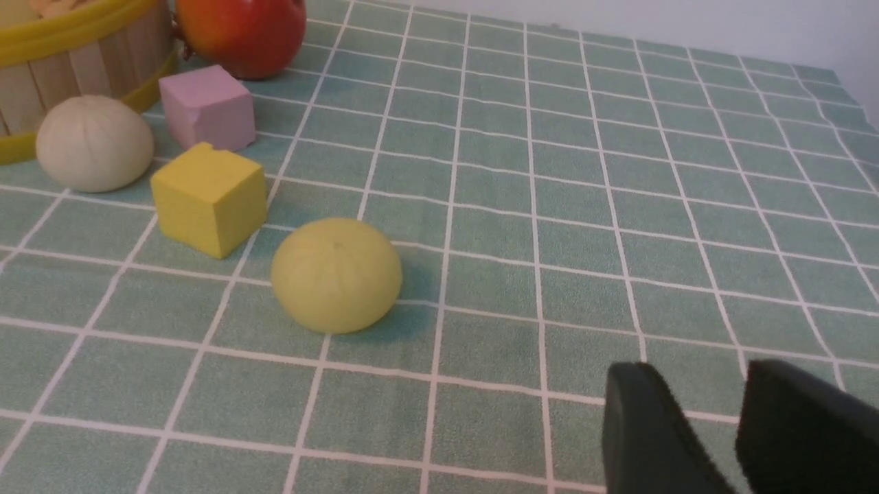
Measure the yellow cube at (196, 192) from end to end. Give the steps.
True span ≈ 5.4 cm
Edge pixels: (154, 174), (263, 222)
Span in pixels = √((263 - 154)² + (222 - 174)²) = 119 px
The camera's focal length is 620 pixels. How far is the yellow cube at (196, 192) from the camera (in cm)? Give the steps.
Distance from the camera = focal length · true span / span in pixels = 620 · 5.4 / 119 = 28.1 cm
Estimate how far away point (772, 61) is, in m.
0.556
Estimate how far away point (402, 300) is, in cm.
29.3
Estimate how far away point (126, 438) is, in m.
0.227
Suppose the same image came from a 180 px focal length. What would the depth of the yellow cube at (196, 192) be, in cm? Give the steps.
Distance from the camera = focal length · true span / span in pixels = 180 · 5.4 / 119 = 8.2 cm
